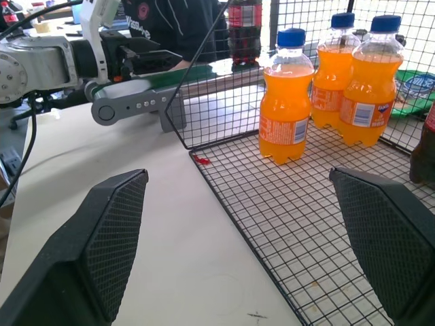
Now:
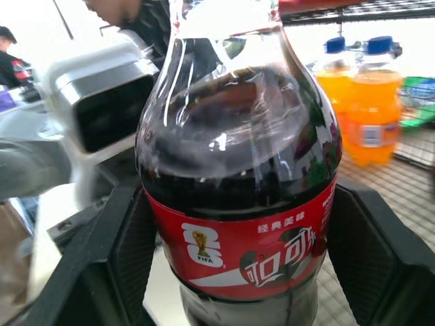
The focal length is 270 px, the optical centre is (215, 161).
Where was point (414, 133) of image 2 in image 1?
[403, 122]
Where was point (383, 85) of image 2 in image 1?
[382, 65]
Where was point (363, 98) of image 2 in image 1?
[362, 76]
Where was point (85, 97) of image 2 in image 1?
out of view
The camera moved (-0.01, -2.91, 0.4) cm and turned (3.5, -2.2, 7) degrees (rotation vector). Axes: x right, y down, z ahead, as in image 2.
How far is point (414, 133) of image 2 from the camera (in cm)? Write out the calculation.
Same point in image 1: (403, 122)
Lens distortion: small
Corrected for the turn = (403, 122) rotated by (-3.5, 2.2, -7) degrees = (412, 114)
Disparity in y = 114 − 133 = -19 px
Pixels from centre = 114 − 161 = -47 px
Depth = (focal length × move down − pixels from centre × move ahead) ÷ disparity = (270 × (-2.91) − (-47) × 0.4) ÷ (-19) = (-785.7 − (-18.8)) ÷ (-19) = -766.9 ÷ (-19) = 40.4 cm
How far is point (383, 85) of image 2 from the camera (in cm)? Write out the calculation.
Same point in image 1: (382, 65)
Lens distortion: small
Corrected for the turn = (382, 65) rotated by (-3.5, 2.2, -7) degrees = (381, 61)
Disparity in y = 61 − 85 = -24 px
Pixels from centre = 61 − 161 = -100 px
Depth = (focal length × move down − pixels from centre × move ahead) ÷ disparity = (270 × (-2.91) − (-100) × 0.4) ÷ (-24) = (-785.7 − (-40)) ÷ (-24) = -745.7 ÷ (-24) = 31.1 cm
